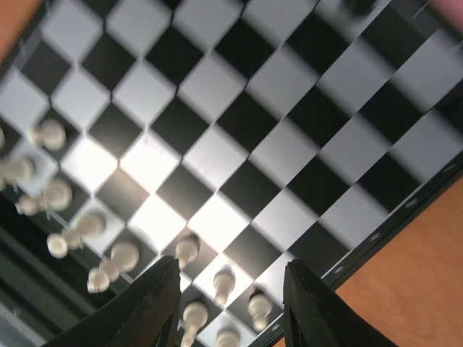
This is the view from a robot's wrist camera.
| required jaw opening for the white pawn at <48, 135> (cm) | 2.2 |
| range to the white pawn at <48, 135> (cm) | 18.5 |
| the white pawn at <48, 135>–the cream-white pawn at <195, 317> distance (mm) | 158 |
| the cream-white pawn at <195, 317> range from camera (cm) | 19.7 |
